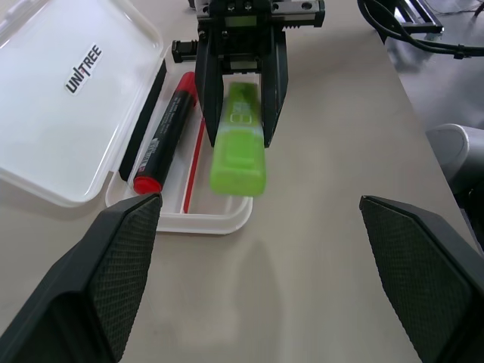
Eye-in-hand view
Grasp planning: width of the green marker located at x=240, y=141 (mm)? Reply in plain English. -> The span of the green marker located at x=240, y=141 from edge to edge is 25mm.
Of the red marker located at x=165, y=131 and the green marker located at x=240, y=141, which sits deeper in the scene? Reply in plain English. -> Comparing the red marker located at x=165, y=131 with the green marker located at x=240, y=141, the object at greater depth is the red marker.
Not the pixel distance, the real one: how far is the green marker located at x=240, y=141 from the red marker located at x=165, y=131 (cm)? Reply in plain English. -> Between the green marker located at x=240, y=141 and the red marker located at x=165, y=131, the distance is 7.8cm.
